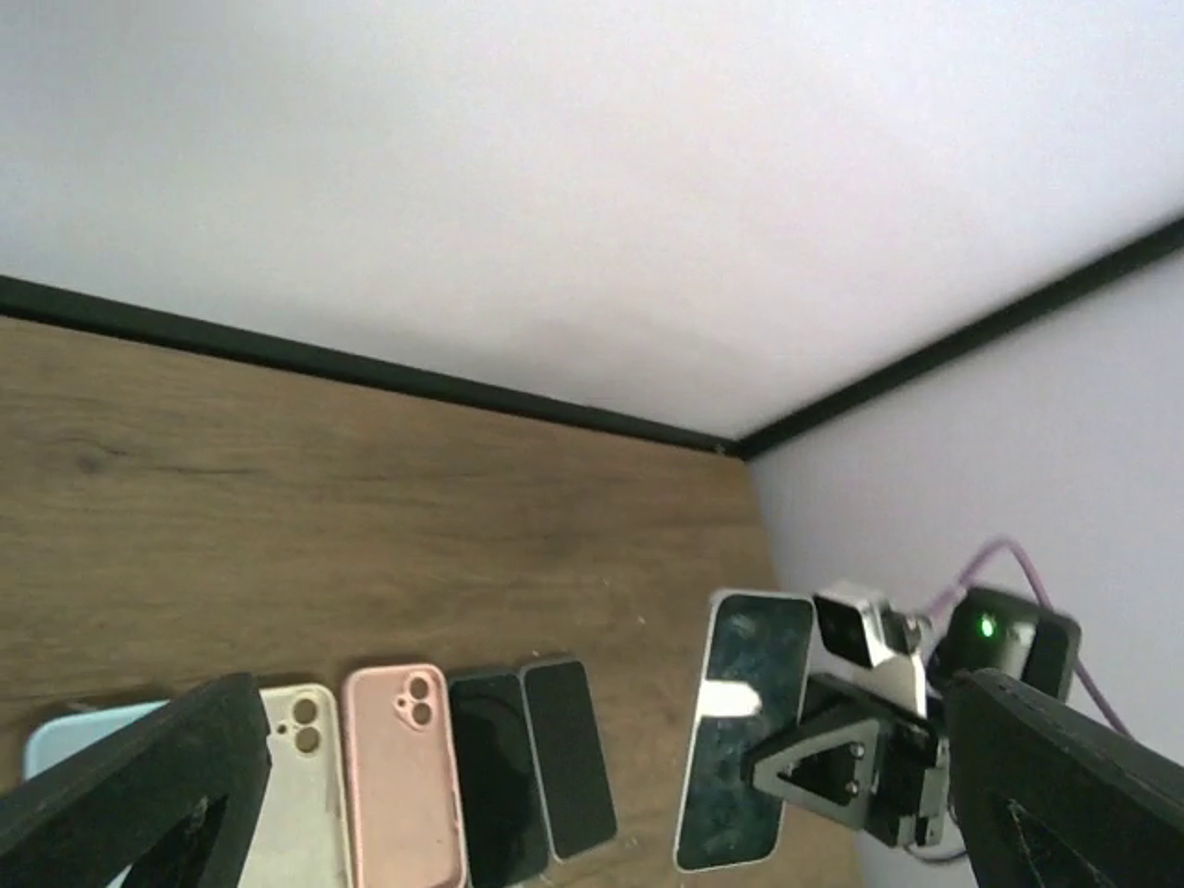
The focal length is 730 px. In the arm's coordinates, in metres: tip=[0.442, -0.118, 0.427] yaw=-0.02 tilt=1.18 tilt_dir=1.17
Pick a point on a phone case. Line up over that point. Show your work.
Phone case: pixel (302, 840)
Going straight down, the gripper lands at: (29, 882)
Offset right in the image ~ 0.129 m
Offset up in the image ~ 0.026 m
Image right, in the arm's axes = (cos(yaw), sin(yaw)) = (cos(-0.02), sin(-0.02)) = (1.000, -0.020)
Image up, in the arm's axes = (-sin(yaw), cos(yaw)) = (0.020, 1.000)
Move = offset right * image right + offset up * image up = 0.129 * (1.000, -0.020) + 0.026 * (0.020, 1.000) = (0.130, 0.023) m
New position = tip + move = (0.442, -0.118) + (0.130, 0.023) = (0.572, -0.095) m
Length of the move = sqrt(0.130**2 + 0.023**2) = 0.132 m
Lined up before the move (within 0.02 m)? 0.132 >= 0.02, so no
